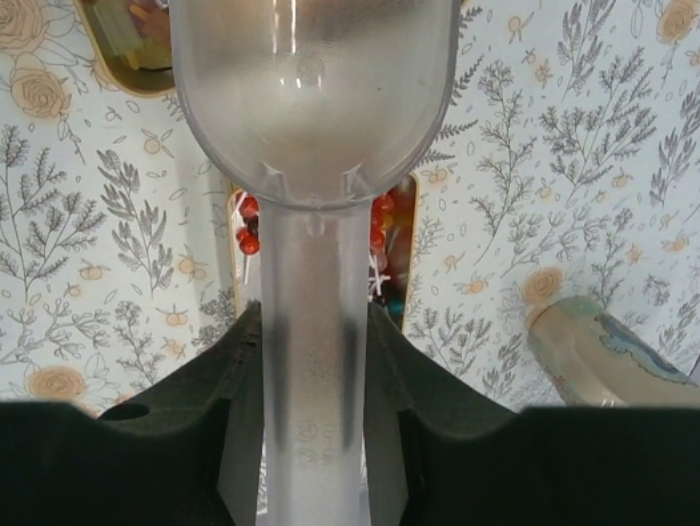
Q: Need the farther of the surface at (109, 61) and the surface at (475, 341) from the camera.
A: The surface at (475, 341).
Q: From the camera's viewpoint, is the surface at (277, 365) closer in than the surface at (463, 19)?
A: Yes.
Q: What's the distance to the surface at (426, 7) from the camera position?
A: 10.1 cm.
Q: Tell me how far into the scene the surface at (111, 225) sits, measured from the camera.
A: 32.5 cm.
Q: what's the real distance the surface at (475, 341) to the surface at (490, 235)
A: 11.5 cm.
